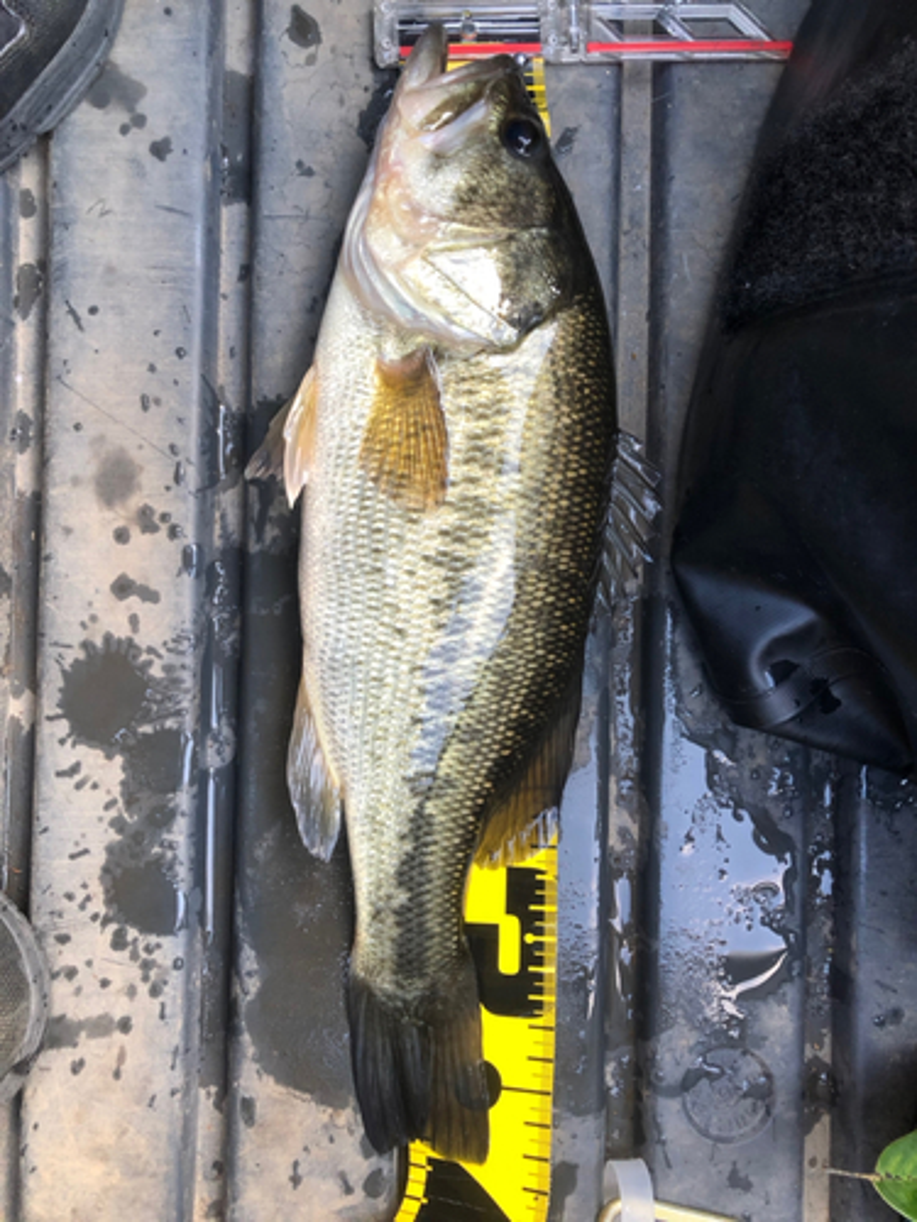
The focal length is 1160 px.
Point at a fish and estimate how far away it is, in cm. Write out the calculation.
Position in the image: (443, 563)
Endpoints: (404, 1140), (482, 64)
Size in the image = √((482 − 404)² + (1140 − 64)²) = 1079 px
Actual size ≈ 45.0 cm
Depth = focal length × actual size ÷ size in the image = 1160 × 45.0 ÷ 1079 = 48.4 cm
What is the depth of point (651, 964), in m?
0.57
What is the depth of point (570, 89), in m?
0.57
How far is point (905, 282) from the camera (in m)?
0.46
